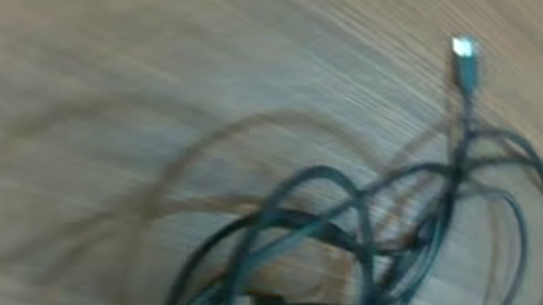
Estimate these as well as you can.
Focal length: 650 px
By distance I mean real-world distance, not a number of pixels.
How far off is the point at (125, 26) from the point at (335, 197)? Answer: 4.5 in
The point at (296, 191) is how far from the camera? Answer: 10.0 in
How far apart are the point at (540, 62) and the point at (296, 191) in real space, point to point? Answer: 6.7 in
I'd like to know which is nearer the camera: the point at (151, 38) or the point at (540, 62). Answer: The point at (151, 38)
Is the distance from the camera to the point at (419, 262) smaller than the distance from the camera to the point at (258, 266)? (Y/N) Answer: N
